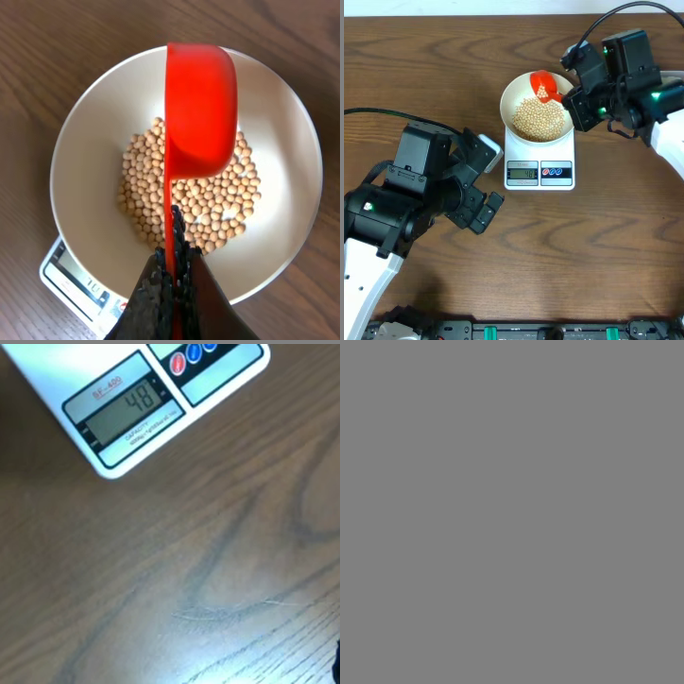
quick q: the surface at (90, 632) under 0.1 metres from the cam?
No

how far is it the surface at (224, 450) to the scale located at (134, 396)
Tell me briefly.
approx 0.075 metres

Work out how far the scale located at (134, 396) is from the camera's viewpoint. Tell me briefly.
0.293 metres or so.

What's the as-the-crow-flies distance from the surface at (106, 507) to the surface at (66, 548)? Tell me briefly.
Roughly 0.039 metres.

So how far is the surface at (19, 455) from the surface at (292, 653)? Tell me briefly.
About 0.234 metres, straight-line.

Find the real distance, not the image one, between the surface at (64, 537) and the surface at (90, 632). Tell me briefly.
Estimated: 0.067 metres.

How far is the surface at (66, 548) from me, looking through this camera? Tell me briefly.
I'd say 0.297 metres.

